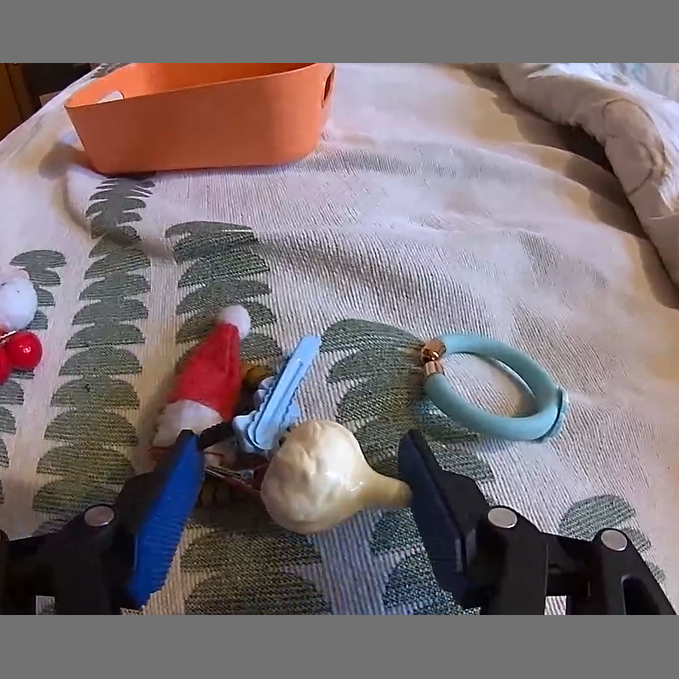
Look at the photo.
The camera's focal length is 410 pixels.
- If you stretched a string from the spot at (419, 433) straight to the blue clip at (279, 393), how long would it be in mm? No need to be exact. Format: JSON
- {"result_mm": 45}
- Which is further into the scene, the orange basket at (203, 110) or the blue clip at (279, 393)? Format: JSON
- {"result": "orange basket"}
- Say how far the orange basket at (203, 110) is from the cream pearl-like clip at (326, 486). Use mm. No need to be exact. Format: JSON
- {"result_mm": 222}
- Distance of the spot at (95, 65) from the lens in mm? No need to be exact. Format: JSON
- {"result_mm": 605}
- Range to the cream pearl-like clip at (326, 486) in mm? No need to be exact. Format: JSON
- {"result_mm": 97}
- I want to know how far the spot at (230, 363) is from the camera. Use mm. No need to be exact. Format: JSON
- {"result_mm": 139}
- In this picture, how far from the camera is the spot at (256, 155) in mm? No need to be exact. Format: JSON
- {"result_mm": 242}
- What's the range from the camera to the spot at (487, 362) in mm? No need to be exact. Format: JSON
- {"result_mm": 168}
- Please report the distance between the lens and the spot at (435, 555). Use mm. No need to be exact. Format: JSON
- {"result_mm": 81}
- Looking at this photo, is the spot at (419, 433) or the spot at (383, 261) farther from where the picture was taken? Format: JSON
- {"result": "spot at (383, 261)"}
